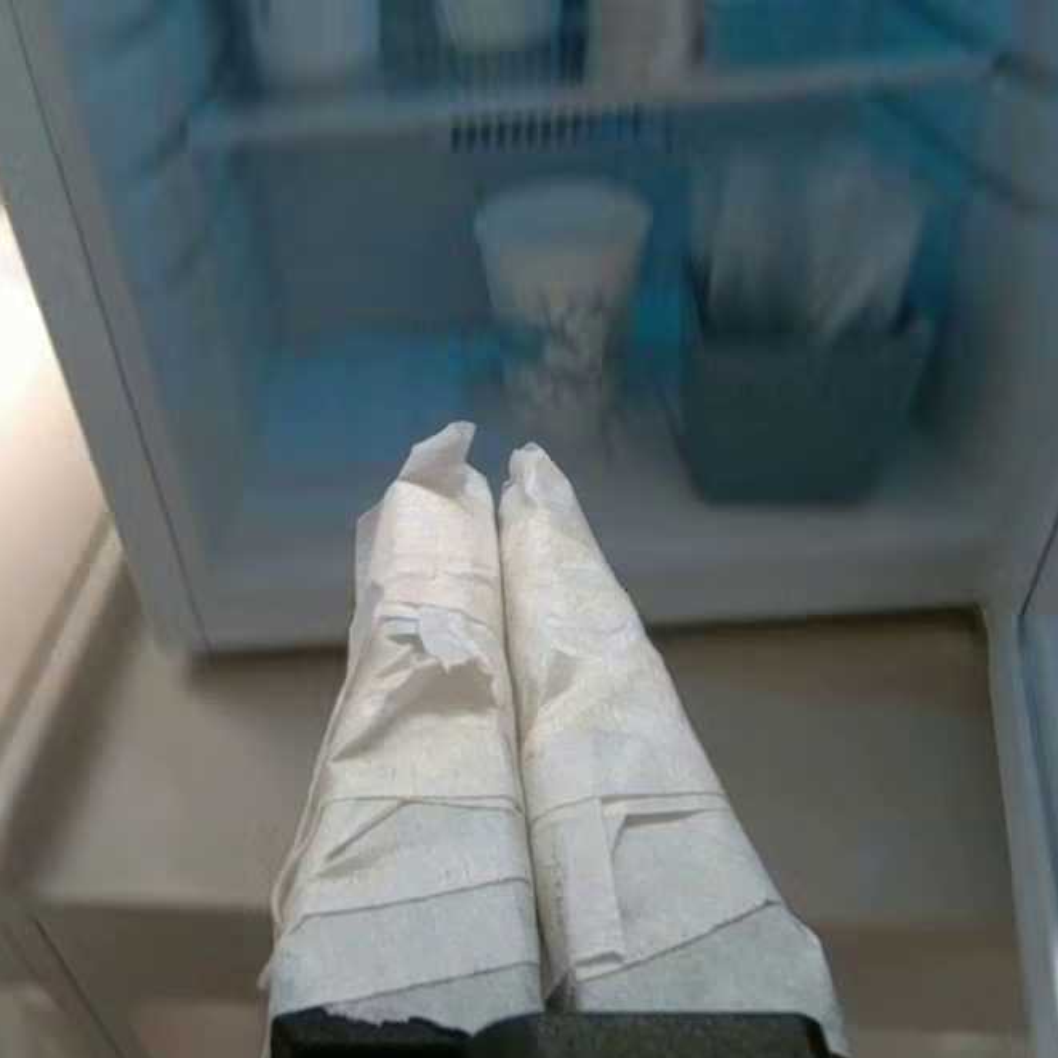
the dark bin at column 796, row 410 how wide
Give it in millimeters. Leave out the unit.
86
How much distance separates the camera from the patterned paper cup at column 557, row 285, in millimeters? Leave out the unit.
437
dist the dark bin at column 796, row 410 to the patterned paper cup at column 557, row 285, in millimeters? Leave out the unit.
112
Tell me the distance from the viewpoint to the dark bin at column 796, row 410. Give it in millimeters. Leave out the unit.
393
